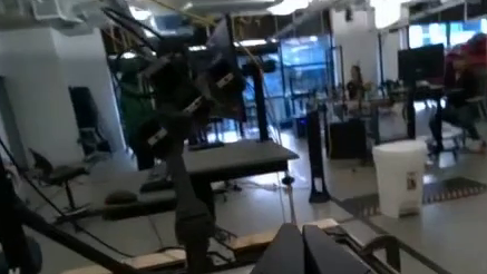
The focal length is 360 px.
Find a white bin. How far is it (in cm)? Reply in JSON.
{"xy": [399, 157], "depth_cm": 310.2}
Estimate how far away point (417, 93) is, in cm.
469.5
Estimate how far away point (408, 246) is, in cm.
268.2
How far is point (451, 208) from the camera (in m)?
3.257
